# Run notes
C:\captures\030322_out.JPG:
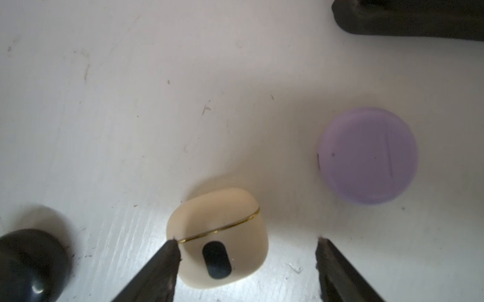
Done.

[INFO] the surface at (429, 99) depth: 0.12 meters
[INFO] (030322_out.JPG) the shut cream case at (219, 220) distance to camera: 0.11 meters
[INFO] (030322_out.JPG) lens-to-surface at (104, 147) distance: 0.13 meters
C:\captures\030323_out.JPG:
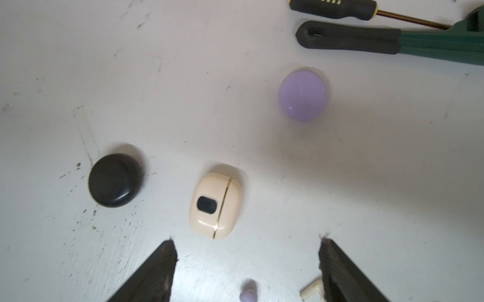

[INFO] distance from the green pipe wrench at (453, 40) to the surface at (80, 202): 0.41 meters
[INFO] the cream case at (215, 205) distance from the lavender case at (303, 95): 0.13 meters
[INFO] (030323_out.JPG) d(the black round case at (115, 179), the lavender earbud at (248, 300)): 0.16 meters
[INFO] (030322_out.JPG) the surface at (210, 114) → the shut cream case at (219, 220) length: 0.06 meters
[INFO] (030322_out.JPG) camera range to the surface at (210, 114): 0.13 meters
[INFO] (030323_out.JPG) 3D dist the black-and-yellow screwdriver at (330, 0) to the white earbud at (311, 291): 0.27 meters
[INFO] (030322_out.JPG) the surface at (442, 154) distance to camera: 0.12 meters
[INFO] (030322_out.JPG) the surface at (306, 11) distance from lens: 0.12 meters
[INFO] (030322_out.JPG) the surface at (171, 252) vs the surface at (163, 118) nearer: the surface at (171, 252)
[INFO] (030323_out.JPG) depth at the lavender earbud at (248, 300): 0.19 meters
